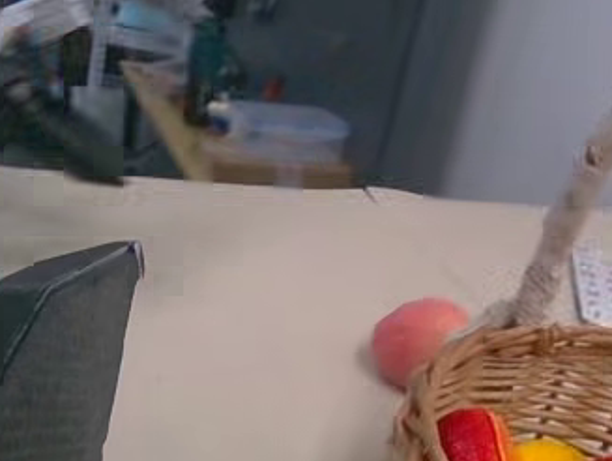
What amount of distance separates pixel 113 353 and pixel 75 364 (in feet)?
0.042

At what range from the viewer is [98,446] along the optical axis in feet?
0.284

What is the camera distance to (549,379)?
344 mm

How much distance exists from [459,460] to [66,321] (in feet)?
0.712

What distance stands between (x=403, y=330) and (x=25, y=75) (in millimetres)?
268

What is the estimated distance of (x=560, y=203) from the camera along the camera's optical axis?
30.9 cm

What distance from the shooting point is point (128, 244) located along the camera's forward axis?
10.2cm

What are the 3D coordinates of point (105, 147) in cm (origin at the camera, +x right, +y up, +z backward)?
(-12.4, 5.2, -47.1)

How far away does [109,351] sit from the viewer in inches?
3.58

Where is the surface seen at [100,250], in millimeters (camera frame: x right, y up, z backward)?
(-26, -3, -97)

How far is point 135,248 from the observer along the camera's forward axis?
0.104 metres

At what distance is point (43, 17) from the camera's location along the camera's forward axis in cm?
45.6

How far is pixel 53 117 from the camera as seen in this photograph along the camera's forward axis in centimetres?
44.9

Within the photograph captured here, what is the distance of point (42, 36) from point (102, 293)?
41.3 centimetres

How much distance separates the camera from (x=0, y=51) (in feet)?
1.458

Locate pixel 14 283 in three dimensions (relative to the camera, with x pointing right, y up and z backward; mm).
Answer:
(-31, -6, -80)
